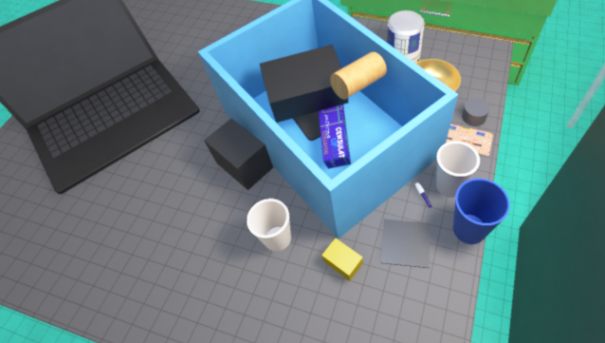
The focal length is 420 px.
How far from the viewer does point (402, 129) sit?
62.1cm

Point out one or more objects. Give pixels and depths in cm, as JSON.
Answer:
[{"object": "cup", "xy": [456, 163], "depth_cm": 72.7}, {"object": "laptop", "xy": [79, 83], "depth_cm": 95.7}, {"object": "cylinder", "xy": [357, 75], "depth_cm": 70.1}]

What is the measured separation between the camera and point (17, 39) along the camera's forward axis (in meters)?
0.87

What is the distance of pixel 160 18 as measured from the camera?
1.11 meters

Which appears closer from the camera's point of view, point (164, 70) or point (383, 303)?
point (383, 303)

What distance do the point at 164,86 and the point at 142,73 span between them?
76 mm

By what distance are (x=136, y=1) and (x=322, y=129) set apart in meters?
0.72

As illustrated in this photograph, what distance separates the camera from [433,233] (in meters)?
0.71

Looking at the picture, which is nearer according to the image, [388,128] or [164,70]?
[388,128]

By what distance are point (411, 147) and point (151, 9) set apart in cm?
83.8

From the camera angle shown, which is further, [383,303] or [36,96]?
[36,96]

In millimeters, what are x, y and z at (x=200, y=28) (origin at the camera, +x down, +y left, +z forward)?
(-357, 253, 1072)

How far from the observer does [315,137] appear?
2.738 feet

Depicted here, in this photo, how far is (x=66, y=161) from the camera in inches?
34.80

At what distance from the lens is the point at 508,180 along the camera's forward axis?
66.97 inches

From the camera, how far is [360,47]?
0.78m

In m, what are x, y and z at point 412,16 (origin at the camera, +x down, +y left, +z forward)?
(-0.317, -0.227, 0.838)

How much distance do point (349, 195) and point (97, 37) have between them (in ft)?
2.20
